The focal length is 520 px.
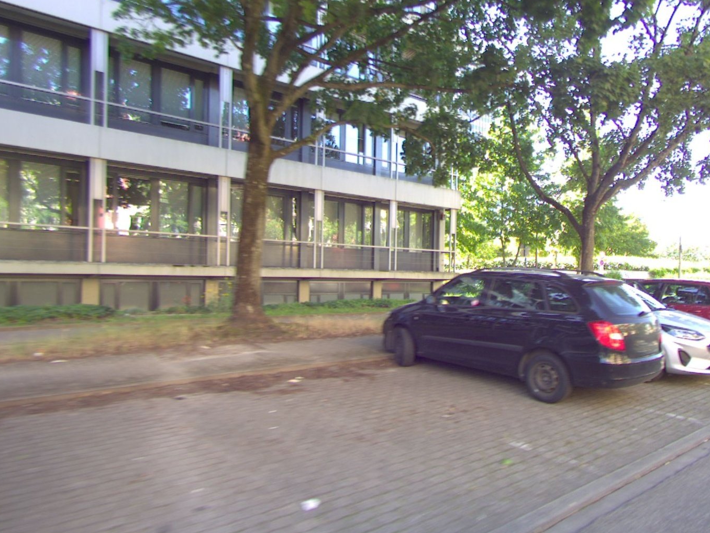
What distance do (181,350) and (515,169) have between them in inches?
595

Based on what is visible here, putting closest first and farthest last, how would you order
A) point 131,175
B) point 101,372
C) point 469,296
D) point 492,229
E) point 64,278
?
1. point 101,372
2. point 469,296
3. point 64,278
4. point 131,175
5. point 492,229

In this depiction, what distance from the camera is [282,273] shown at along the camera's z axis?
1888 cm

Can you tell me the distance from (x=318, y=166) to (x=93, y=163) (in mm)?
7484

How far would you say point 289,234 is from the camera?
21015mm

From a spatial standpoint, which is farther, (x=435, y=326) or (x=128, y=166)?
(x=128, y=166)

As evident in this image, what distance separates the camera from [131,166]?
1706 centimetres

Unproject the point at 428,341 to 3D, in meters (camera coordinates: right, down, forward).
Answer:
(1.07, 1.05, 7.44)

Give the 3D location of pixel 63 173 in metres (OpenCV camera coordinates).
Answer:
(-9.95, -3.05, 18.64)

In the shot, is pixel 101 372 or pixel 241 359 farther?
pixel 241 359

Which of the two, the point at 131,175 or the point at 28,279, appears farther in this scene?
the point at 131,175

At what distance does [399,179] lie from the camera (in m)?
22.2

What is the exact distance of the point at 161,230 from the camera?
17754mm

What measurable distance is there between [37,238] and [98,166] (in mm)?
2672

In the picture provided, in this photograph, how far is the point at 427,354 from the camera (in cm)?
755

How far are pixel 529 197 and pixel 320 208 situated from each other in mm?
13060

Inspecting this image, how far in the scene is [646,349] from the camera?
568 centimetres

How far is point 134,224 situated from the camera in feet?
63.0

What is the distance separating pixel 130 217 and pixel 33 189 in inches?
168

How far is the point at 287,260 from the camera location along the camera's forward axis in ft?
67.0

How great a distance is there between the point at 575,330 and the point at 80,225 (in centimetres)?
1408

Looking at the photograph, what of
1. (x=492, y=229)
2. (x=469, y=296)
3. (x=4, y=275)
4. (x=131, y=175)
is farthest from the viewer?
(x=492, y=229)

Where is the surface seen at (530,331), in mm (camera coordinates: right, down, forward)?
(2131, 758, 6146)
